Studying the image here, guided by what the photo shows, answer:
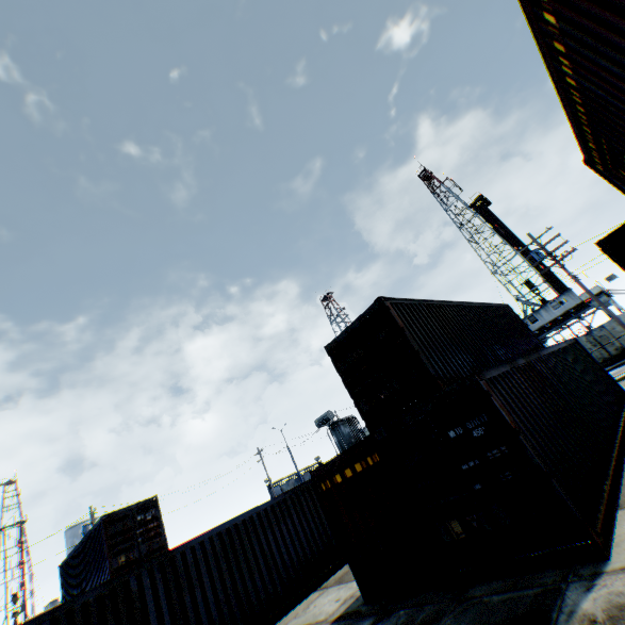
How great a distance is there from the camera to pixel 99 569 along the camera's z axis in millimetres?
16690

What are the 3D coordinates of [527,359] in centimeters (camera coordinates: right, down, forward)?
(556, 121, 895)

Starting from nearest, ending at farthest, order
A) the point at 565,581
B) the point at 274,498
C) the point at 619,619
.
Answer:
the point at 619,619 < the point at 565,581 < the point at 274,498

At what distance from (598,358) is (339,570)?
33.8 metres

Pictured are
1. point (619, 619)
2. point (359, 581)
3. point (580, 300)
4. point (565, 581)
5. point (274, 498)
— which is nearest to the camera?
point (619, 619)

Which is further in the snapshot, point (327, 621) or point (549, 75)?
point (327, 621)

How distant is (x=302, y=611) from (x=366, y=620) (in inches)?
146

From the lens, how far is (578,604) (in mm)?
4449

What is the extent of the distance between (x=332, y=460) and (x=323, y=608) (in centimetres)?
419

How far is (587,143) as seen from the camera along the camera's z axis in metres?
6.77

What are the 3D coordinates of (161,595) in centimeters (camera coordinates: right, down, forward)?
(-396, 739, 903)

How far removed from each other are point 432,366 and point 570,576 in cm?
440

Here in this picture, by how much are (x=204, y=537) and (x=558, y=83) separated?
44.2ft

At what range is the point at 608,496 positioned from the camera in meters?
6.50

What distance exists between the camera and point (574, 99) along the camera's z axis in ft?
17.3

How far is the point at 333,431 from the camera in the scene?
29.1 meters

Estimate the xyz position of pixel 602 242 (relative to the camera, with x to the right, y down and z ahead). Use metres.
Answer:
(12.99, -3.16, 15.44)

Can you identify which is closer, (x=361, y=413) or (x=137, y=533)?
(x=361, y=413)

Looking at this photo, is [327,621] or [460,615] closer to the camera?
[460,615]

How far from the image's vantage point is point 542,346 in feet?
55.6

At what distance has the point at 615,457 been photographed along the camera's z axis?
8.21 m

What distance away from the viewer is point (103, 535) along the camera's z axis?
16075 mm

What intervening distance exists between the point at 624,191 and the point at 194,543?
46.9 feet
